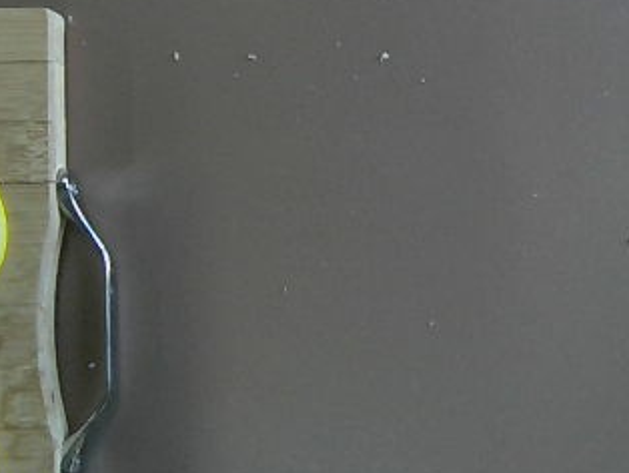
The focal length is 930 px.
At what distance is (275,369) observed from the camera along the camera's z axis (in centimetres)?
37.1

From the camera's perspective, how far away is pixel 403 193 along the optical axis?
364mm

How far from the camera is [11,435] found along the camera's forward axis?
36.3 cm

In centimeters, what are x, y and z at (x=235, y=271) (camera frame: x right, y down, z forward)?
(-3.0, 1.3, 37.0)

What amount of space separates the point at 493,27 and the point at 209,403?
0.606 ft

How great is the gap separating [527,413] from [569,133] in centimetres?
11.2

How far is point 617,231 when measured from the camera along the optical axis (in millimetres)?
360

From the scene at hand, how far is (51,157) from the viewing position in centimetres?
35.5

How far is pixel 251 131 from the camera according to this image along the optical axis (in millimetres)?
365

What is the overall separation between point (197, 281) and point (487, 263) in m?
0.114

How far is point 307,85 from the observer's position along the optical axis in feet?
1.191

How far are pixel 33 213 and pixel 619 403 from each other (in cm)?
23.7

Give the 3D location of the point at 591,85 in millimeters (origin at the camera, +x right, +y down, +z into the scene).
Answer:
(110, -60, 356)

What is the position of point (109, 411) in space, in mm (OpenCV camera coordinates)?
(-78, 67, 376)

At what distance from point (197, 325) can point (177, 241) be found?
0.110 feet

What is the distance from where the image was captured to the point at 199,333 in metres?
0.372

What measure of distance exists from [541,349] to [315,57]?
146 millimetres

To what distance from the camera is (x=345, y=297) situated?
1.207 feet
